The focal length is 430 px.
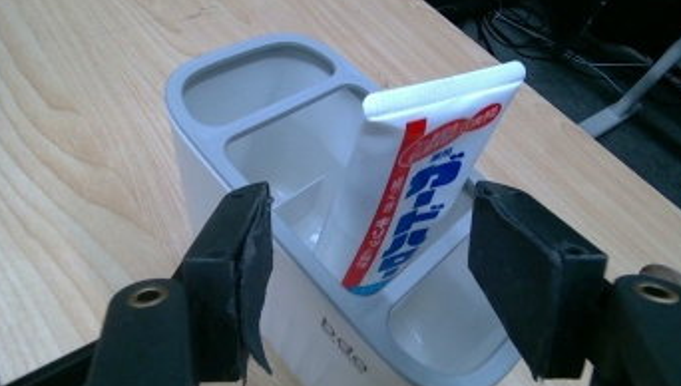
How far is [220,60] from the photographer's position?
6.64 inches

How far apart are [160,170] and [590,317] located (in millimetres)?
251

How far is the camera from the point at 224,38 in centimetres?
34.9

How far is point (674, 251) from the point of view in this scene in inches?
12.55

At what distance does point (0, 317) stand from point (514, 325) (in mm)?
231

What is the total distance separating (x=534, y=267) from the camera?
7.5cm

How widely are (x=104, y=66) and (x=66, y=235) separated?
0.137 metres

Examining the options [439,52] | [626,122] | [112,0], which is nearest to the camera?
[112,0]

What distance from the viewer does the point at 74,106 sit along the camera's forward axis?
280mm

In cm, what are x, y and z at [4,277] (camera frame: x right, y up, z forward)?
(-16.8, -4.2, 21.3)

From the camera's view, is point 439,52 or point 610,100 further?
point 610,100

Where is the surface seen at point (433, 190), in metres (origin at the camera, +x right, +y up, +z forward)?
(0.031, 0.001, 0.146)

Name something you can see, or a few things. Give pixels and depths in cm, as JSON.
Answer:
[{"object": "white toothpaste tube", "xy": [413, 178], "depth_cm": 13.6}, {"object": "grey holder", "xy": [313, 273], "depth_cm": 12.7}]

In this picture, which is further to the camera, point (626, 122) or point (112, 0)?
point (626, 122)

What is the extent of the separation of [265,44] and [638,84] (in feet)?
5.346

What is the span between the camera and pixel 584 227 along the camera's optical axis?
31.4 cm

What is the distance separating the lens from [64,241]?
22.9 cm

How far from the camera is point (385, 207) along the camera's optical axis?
14.1 cm
